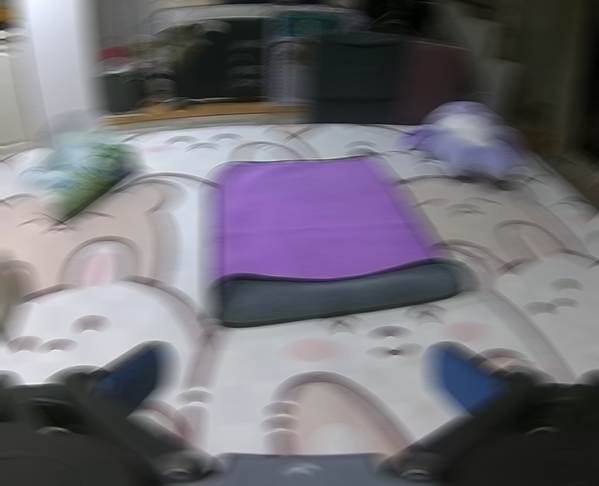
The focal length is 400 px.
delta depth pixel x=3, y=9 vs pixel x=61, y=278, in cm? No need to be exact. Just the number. 110
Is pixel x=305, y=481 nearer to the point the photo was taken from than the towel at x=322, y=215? yes
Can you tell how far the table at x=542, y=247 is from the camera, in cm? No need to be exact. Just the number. 53
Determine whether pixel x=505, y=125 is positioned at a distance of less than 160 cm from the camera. no
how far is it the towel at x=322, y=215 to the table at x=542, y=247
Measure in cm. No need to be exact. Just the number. 34
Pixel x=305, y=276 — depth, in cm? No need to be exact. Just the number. 46
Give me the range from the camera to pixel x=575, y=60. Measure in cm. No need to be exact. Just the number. 225
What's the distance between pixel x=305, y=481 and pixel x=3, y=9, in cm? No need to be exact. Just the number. 265
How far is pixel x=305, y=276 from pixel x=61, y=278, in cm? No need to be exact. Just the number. 30
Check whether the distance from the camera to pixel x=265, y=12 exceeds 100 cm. yes
